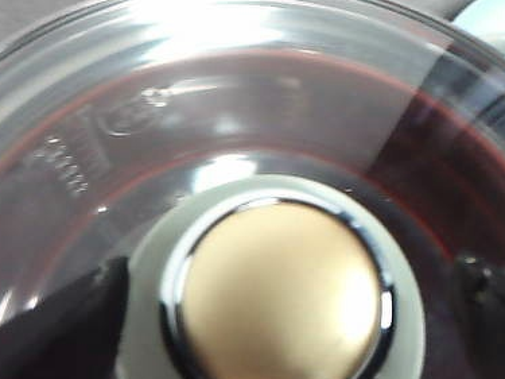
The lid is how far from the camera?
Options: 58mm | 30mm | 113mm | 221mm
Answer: 221mm
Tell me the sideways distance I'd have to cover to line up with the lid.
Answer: 13mm to the left
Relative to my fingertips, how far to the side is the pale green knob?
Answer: 2mm to the left
